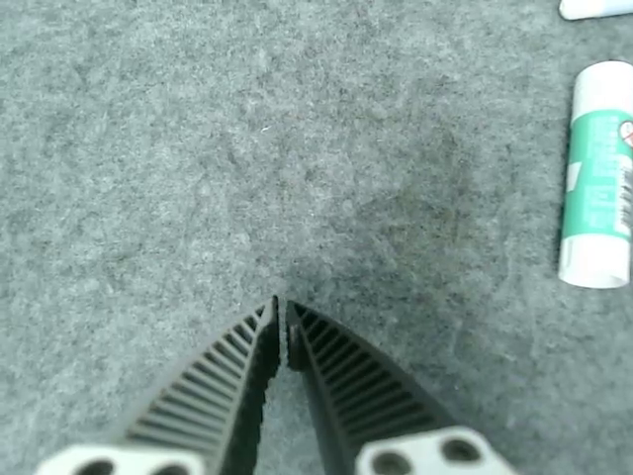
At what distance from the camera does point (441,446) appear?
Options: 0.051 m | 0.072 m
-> 0.072 m
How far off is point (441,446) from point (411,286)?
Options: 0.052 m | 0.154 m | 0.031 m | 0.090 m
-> 0.090 m
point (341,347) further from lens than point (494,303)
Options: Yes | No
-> No
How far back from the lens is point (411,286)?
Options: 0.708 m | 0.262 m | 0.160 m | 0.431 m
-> 0.160 m
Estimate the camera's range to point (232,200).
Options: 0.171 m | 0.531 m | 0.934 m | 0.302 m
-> 0.171 m
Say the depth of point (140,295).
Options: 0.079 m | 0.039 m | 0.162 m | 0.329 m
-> 0.162 m
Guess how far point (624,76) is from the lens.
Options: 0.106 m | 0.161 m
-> 0.161 m
